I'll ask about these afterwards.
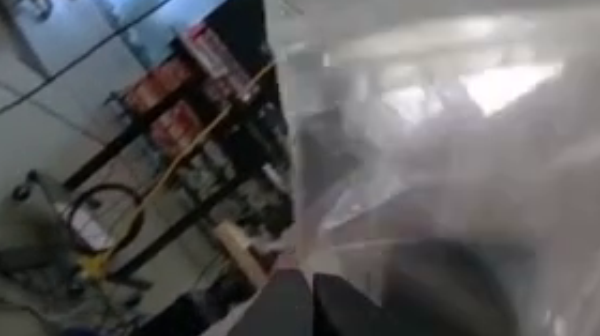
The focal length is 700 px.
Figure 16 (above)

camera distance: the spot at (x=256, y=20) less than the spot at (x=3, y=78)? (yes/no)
yes
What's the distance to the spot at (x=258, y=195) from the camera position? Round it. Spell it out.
ten feet
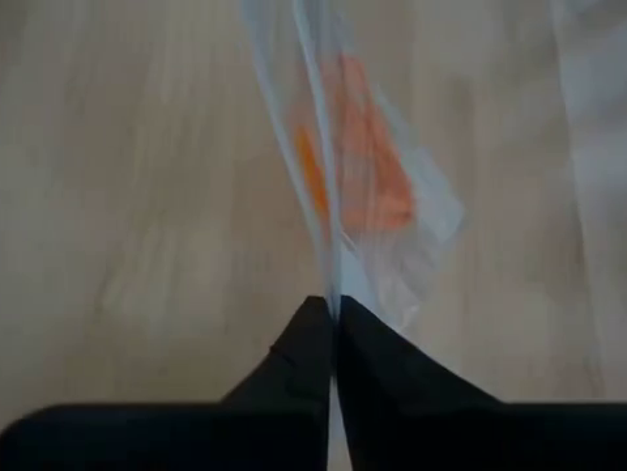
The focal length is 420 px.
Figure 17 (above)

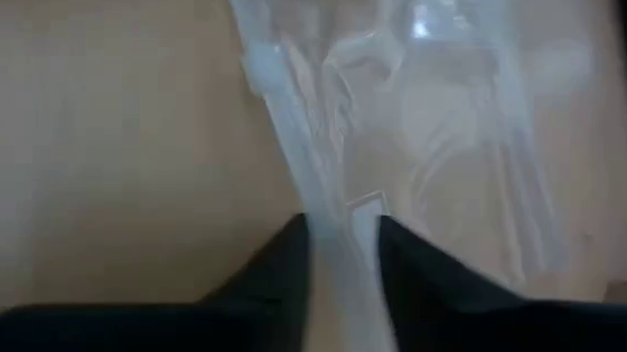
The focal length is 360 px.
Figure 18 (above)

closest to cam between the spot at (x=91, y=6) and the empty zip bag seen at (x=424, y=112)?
the spot at (x=91, y=6)
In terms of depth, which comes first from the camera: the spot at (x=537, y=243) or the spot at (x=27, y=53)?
the spot at (x=27, y=53)
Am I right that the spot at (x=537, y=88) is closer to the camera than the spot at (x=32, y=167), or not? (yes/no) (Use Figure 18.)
no
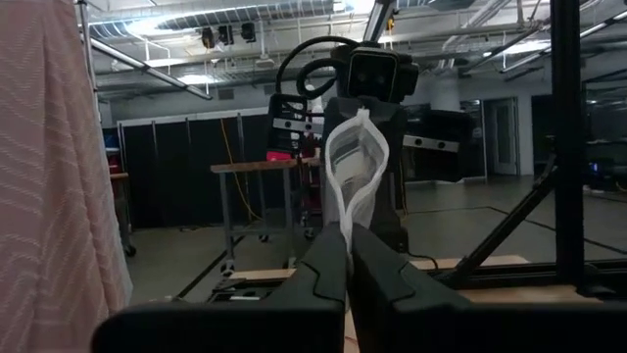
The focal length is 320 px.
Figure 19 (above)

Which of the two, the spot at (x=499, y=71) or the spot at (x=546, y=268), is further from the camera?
the spot at (x=499, y=71)
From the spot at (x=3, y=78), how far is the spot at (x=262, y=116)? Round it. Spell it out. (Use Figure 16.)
six feet
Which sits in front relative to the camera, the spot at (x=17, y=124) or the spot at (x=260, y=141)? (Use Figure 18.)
the spot at (x=17, y=124)
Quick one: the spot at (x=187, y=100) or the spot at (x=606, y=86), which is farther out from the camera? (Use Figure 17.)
the spot at (x=606, y=86)
